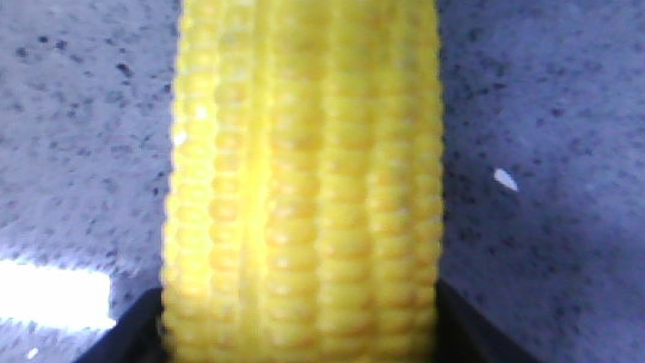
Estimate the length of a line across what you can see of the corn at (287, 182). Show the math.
True size ≈ 4.4 cm
Opposite edges: (171, 182), (440, 182)
Size in the image = 440 - 171 = 269 px
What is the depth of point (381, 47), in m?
0.09
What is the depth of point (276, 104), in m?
0.09
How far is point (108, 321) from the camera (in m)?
0.16
